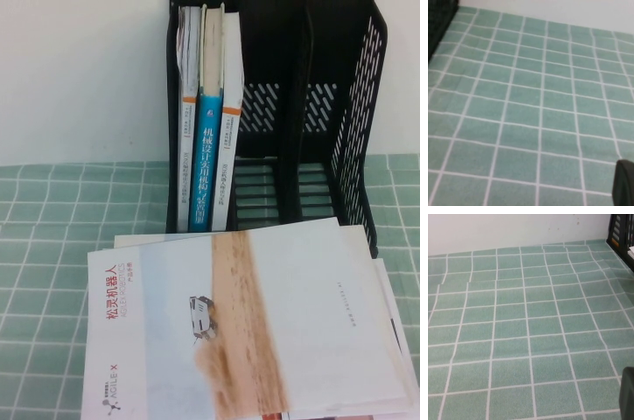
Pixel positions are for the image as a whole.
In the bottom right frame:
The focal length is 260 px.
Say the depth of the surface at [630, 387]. Roughly 98 mm from the viewpoint.
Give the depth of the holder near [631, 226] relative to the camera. The camera is 498 mm from the holder near [631, 226].
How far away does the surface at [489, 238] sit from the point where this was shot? That's 590 mm.
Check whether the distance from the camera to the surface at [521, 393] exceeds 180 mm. Yes
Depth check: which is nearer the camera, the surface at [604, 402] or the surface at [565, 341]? The surface at [604, 402].
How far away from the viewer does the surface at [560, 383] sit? Its depth is about 308 mm.
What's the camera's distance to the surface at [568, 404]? Close to 285 mm.
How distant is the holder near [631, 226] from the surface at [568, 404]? About 375 mm.
